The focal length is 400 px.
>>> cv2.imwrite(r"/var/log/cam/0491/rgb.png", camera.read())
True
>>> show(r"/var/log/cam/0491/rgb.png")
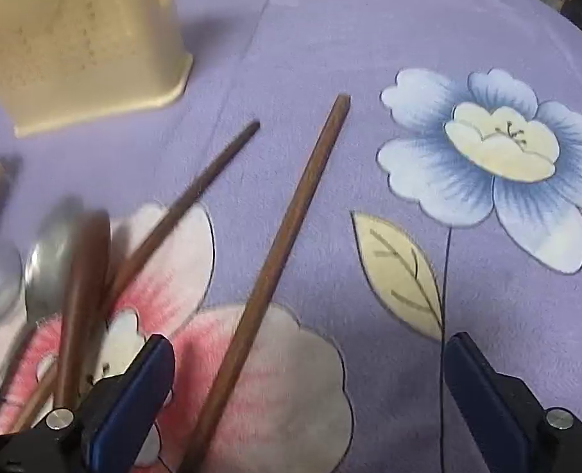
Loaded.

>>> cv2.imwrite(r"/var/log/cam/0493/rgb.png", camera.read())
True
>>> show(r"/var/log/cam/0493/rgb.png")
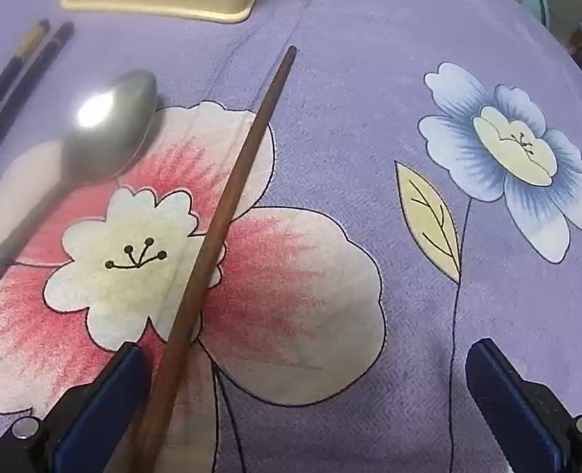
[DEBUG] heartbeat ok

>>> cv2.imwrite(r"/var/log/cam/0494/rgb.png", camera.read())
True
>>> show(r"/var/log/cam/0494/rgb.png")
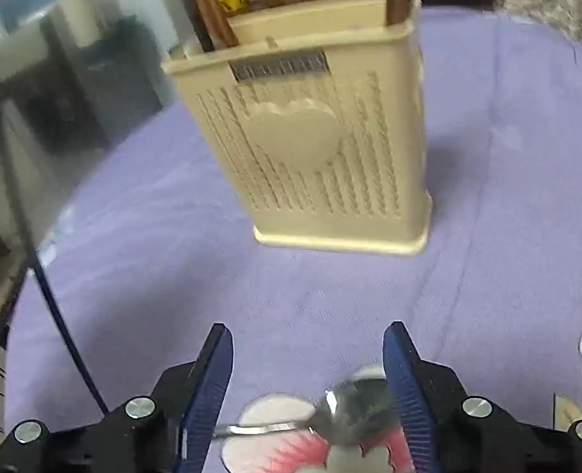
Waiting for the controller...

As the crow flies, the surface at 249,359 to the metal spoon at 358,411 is 7.9 cm.
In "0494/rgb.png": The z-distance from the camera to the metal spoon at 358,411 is 20.0 cm.
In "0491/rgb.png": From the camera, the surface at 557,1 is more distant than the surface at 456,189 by 54.4 cm.
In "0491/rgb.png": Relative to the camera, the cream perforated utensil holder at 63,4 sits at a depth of 15.4 cm.
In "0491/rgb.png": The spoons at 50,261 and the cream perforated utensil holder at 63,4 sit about 13.2 cm from each other.
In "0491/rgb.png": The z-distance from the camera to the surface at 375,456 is 10.6 cm.
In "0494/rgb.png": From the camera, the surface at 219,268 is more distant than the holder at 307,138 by 8.7 cm.
